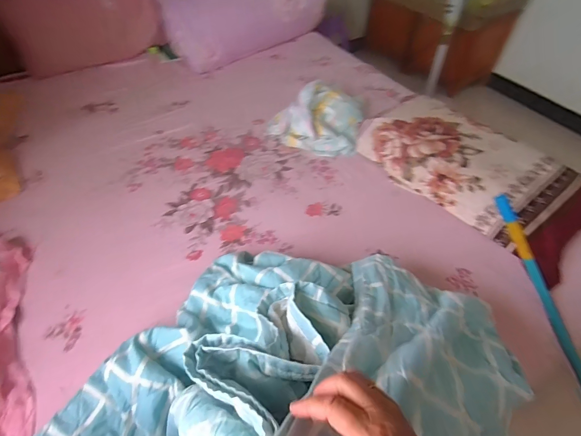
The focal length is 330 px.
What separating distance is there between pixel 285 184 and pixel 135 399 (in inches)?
25.52

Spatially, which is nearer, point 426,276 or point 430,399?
point 430,399

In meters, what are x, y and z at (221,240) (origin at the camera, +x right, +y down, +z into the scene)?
(-0.186, 0.062, 0.895)

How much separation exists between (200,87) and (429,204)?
1.02 m

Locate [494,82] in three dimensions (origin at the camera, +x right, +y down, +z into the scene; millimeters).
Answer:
(1349, -895, 2190)

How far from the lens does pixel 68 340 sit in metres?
0.74

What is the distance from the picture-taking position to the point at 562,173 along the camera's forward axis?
0.87 m

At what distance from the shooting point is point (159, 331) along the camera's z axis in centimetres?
65.6

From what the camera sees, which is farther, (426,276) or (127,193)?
(127,193)

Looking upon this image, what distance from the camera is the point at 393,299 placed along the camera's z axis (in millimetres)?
601

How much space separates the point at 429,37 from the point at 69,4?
1824 mm

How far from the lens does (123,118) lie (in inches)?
49.85

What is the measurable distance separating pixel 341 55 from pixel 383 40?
3.056 feet

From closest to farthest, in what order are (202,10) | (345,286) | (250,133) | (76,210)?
1. (345,286)
2. (76,210)
3. (250,133)
4. (202,10)

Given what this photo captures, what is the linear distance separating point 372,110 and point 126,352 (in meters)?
1.04

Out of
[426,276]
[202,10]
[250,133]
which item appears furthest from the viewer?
[202,10]

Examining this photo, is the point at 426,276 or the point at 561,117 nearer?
the point at 426,276

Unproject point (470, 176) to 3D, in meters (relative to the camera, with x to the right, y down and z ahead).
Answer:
(0.489, -0.114, 0.901)

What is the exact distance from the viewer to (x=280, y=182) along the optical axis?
3.331 ft

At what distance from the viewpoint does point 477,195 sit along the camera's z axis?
87.9 centimetres

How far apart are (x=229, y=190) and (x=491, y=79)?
2.07 m

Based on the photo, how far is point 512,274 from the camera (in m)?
0.84

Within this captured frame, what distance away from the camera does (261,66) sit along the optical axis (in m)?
1.46
